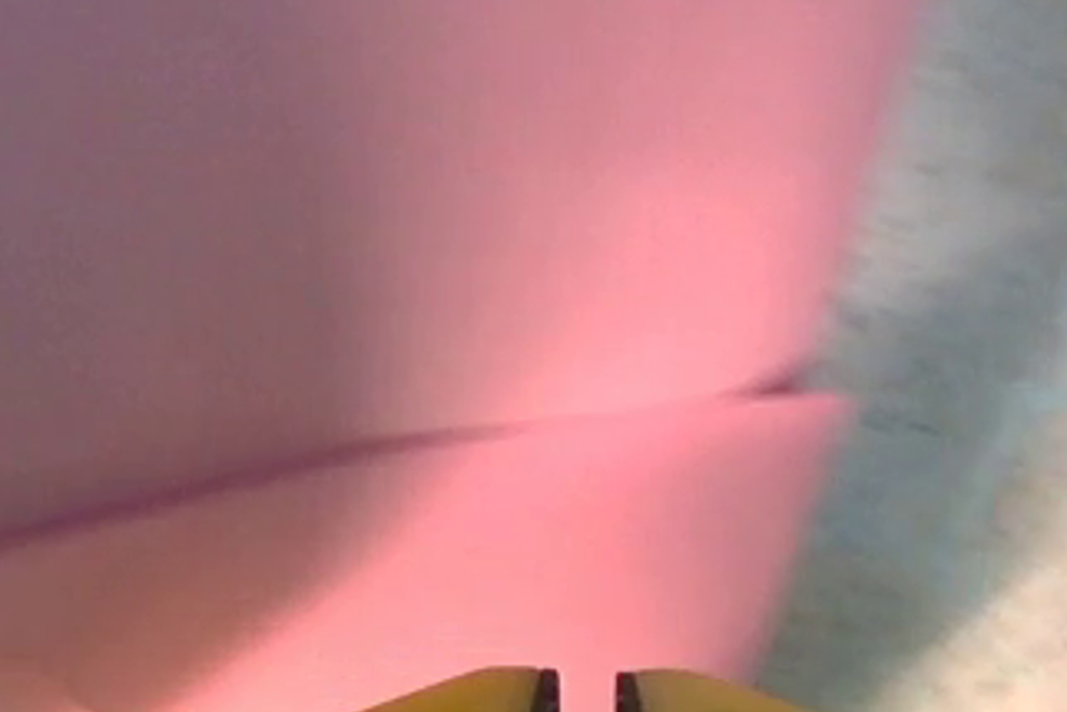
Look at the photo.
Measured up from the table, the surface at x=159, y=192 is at 0.0 centimetres.
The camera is 7.1 centimetres above the table.
